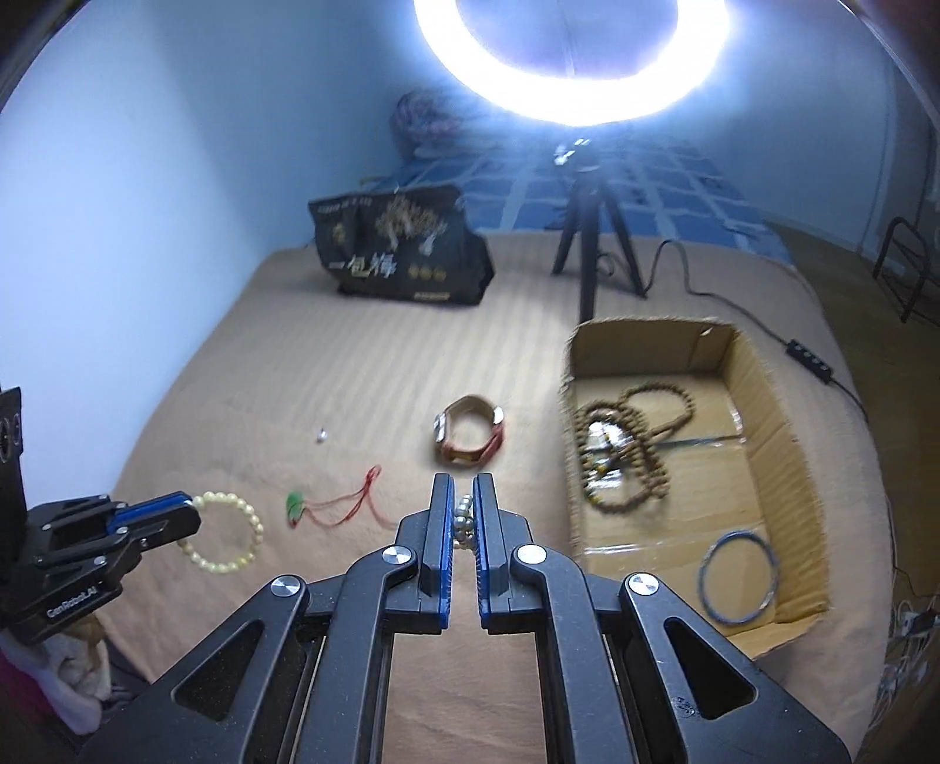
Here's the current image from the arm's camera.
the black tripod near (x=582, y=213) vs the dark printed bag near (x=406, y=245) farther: the dark printed bag
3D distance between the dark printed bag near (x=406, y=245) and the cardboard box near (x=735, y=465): 0.417 meters
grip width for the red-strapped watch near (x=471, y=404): 0.058 meters
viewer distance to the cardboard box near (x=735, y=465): 0.234 meters
